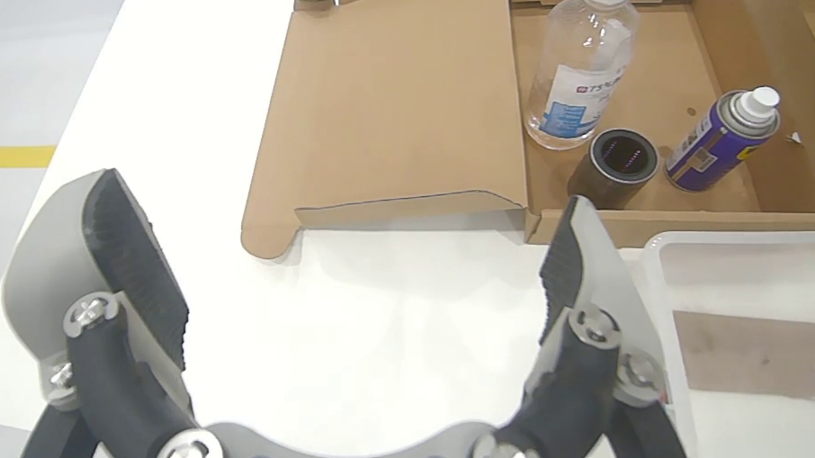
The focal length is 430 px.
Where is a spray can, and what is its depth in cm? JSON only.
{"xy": [741, 118], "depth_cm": 29.6}
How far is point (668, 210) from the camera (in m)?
0.373
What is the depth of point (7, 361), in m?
0.419
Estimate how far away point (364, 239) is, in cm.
41.2
